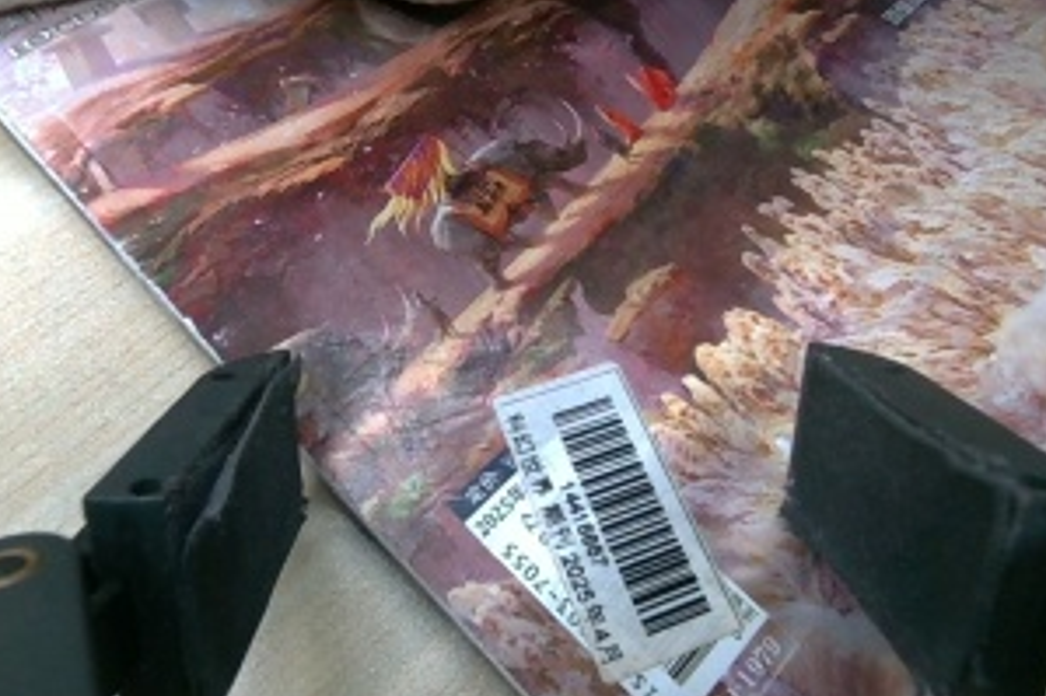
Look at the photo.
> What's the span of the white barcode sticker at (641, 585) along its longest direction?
4.1 cm.
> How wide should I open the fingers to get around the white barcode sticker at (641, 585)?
2.0 cm.
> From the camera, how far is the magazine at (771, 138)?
13.8 cm.
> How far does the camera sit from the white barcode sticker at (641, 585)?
10.1 cm.
